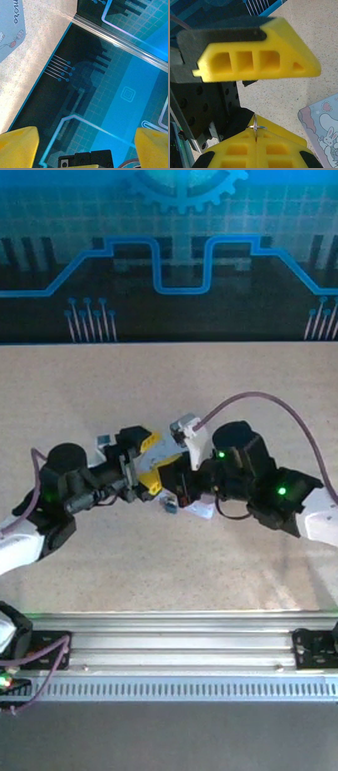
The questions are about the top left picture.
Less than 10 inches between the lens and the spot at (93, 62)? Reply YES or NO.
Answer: NO.
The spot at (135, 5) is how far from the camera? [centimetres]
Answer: 57 centimetres.
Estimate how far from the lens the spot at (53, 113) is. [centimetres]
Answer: 72 centimetres.
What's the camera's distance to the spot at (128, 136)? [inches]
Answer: 29 inches.
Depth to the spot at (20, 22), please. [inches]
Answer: 8 inches.
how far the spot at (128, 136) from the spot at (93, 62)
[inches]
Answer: 18 inches.
